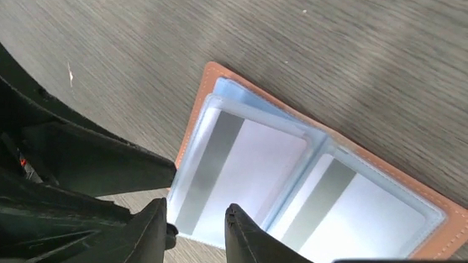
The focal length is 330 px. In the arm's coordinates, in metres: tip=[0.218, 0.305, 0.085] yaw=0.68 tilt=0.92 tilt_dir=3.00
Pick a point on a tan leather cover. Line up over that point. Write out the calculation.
Tan leather cover: pixel (449, 236)
Where the gripper would land: (260, 182)
Gap right in the image ≈ 0.090 m
Gap up in the image ≈ -0.008 m
Image right, in the arm's axes = (cos(yaw), sin(yaw)) = (cos(0.68), sin(0.68)) = (0.778, 0.629)
Image up, in the arm's axes = (-sin(yaw), cos(yaw)) = (-0.629, 0.778)
Move = gap right × image right + gap up × image up = 0.090 × (0.778, 0.629) + (-0.008) × (-0.629, 0.778) = (0.075, 0.050) m
Target = tip + move = (0.218, 0.305) + (0.075, 0.050) = (0.293, 0.355) m
Length of the move = √(0.075² + 0.050²) = 0.090 m
Lined up to begin with (within 0.02 m)? 0.090 ≥ 0.02, so no
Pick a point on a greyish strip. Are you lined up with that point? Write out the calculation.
Greyish strip: pixel (214, 165)
Where the gripper would land: (260, 182)
Gap right in the image ≈ -0.024 m
Gap up in the image ≈ 0.009 m
Image right, in the arm's axes = (cos(yaw), sin(yaw)) = (cos(0.68), sin(0.68)) = (0.778, 0.629)
Image up, in the arm's axes = (-sin(yaw), cos(yaw)) = (-0.629, 0.778)
Move = gap right × image right + gap up × image up = -0.024 × (0.778, 0.629) + 0.009 × (-0.629, 0.778) = (-0.024, -0.008) m
Target = tip + move = (0.218, 0.305) + (-0.024, -0.008) = (0.194, 0.297) m
Length of the move = √((-0.024)² + (-0.008)²) = 0.025 m
Lined up (within 0.02 m)? 0.025 ≥ 0.02, so no
